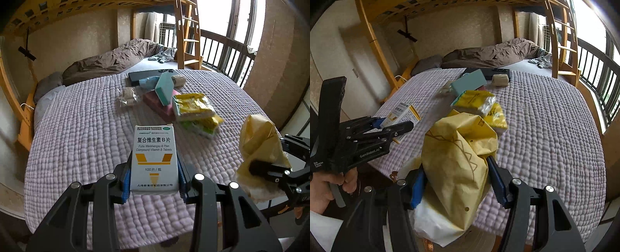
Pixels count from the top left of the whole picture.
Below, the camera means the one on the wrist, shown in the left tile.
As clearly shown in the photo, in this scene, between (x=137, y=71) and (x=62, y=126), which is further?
(x=137, y=71)

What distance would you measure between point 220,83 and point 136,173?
44.6cm

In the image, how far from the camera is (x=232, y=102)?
30.3cm

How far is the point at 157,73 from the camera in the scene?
35.0 cm

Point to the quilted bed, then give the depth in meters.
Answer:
[87,136], 0.203 meters

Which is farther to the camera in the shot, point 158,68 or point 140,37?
point 140,37

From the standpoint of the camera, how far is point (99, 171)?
162mm

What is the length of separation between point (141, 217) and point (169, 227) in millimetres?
39

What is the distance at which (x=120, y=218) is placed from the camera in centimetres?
11.9

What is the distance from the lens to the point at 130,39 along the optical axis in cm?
190.5

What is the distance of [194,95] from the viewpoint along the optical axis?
0.699 feet

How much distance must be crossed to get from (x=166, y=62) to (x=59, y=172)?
1738mm

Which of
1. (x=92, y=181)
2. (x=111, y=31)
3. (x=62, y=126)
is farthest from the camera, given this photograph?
(x=111, y=31)

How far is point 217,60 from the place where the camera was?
1646 millimetres

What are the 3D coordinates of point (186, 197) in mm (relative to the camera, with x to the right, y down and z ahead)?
(20, 44, 63)

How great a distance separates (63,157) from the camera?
0.545 ft

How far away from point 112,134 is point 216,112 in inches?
9.52

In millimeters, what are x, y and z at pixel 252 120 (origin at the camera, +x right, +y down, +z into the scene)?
(112, -8, 101)
